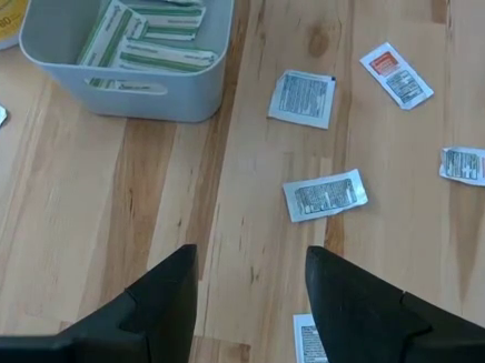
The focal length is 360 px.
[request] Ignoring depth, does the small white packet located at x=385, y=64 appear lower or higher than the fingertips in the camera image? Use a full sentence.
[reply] In the camera image, the small white packet located at x=385, y=64 appears higher than the fingertips.
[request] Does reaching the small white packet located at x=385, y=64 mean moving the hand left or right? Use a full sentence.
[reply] To center on the small white packet located at x=385, y=64, the arm must translate right.
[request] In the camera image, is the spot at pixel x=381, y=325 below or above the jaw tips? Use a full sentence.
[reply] The spot at pixel x=381, y=325 appears below the jaw tips in the camera image.
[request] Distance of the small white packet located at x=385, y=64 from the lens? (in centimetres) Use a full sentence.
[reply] The camera's distance to the small white packet located at x=385, y=64 comes out to 31.2 centimetres.
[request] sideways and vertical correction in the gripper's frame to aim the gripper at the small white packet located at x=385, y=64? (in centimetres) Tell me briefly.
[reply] Shift 13.0 centimetres to the right and 6.2 centimetres up.
